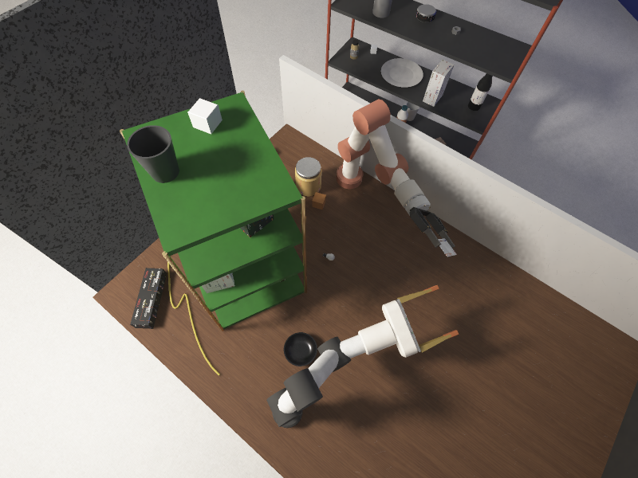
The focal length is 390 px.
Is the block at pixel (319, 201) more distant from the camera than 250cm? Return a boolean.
false
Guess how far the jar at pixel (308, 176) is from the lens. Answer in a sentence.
The camera sees the jar at pixel (308, 176) at a depth of 118.4cm.
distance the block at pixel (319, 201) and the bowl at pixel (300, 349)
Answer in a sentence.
The distance from the block at pixel (319, 201) to the bowl at pixel (300, 349) is 45.4cm.
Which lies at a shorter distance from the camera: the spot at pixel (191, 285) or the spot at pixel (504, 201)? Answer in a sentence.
From the camera's viewpoint, the closer of the spot at pixel (191, 285) and the spot at pixel (504, 201) is the spot at pixel (191, 285).
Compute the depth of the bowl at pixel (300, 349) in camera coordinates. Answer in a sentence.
The range from the camera to the bowl at pixel (300, 349) is 104.4cm.
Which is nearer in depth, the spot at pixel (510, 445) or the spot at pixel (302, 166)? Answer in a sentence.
Of the spot at pixel (302, 166) and the spot at pixel (510, 445), the one nearer the lens is the spot at pixel (510, 445).
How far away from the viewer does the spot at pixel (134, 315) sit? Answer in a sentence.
Seen from the camera, the spot at pixel (134, 315) lies at a depth of 104.6cm.
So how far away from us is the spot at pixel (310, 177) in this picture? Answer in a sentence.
As far as I can tell, the spot at pixel (310, 177) is 118.6cm from the camera.
